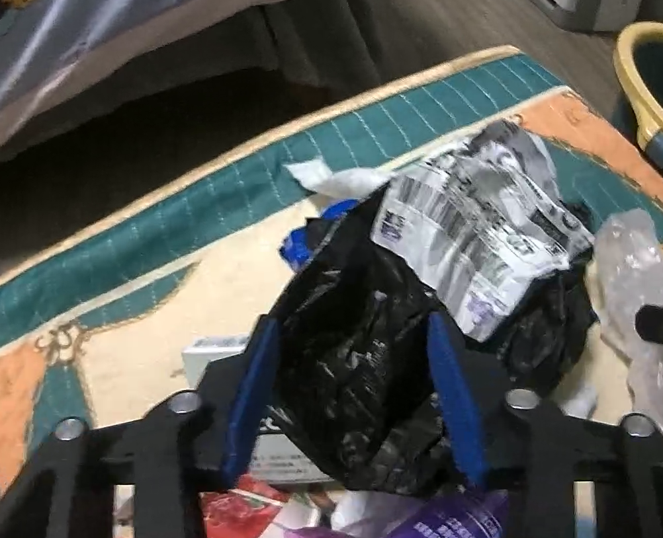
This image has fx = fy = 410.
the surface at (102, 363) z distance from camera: 21.5 centimetres
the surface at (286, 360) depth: 11.6 centimetres
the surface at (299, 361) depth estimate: 11.7 centimetres
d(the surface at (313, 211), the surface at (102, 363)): 16.2 centimetres
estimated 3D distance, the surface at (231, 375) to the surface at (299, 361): 3.1 centimetres
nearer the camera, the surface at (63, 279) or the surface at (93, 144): the surface at (63, 279)
